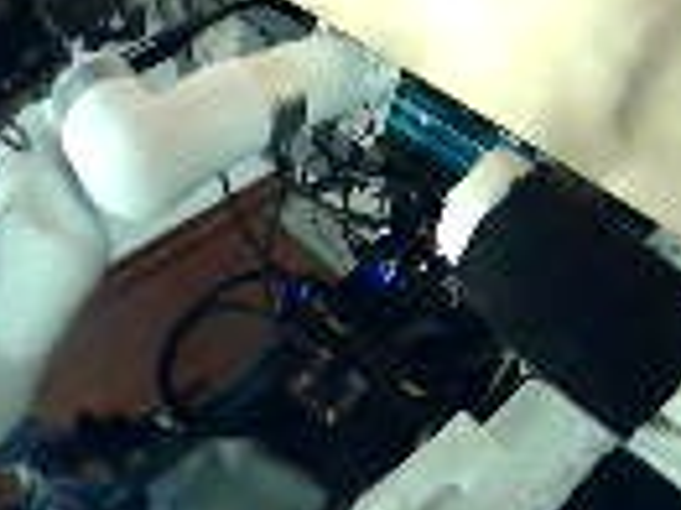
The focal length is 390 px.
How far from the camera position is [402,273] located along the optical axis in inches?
28.68

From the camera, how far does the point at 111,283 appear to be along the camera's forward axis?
1.474 meters

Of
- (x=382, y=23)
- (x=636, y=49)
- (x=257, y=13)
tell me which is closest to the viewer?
(x=636, y=49)

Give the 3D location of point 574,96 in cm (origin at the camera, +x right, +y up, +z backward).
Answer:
(18.5, 11.4, -25.7)

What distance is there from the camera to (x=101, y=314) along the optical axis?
56.63 inches

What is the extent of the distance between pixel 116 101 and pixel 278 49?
0.558 feet

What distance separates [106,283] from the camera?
146.5cm

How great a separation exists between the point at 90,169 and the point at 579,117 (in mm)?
385

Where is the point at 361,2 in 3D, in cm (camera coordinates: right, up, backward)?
(1.4, 24.6, -33.5)

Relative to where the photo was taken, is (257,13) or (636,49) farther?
(257,13)

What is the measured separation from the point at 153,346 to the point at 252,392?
0.990 m

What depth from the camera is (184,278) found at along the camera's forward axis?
159.5 centimetres

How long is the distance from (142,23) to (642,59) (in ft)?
5.638

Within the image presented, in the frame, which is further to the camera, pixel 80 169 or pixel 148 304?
pixel 148 304

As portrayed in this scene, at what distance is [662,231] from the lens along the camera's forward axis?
1.013 feet

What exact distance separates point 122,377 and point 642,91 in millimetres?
1707

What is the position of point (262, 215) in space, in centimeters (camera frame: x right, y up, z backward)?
(-35.3, 16.4, -181.5)

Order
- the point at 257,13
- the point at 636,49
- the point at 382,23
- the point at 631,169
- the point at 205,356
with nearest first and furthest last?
the point at 636,49 → the point at 631,169 → the point at 382,23 → the point at 257,13 → the point at 205,356

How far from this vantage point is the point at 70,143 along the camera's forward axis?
0.275 metres

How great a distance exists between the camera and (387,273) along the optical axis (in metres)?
0.750

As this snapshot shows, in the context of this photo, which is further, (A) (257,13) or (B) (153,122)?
(A) (257,13)

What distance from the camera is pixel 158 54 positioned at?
1.357ft

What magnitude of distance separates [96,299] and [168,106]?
1.421m
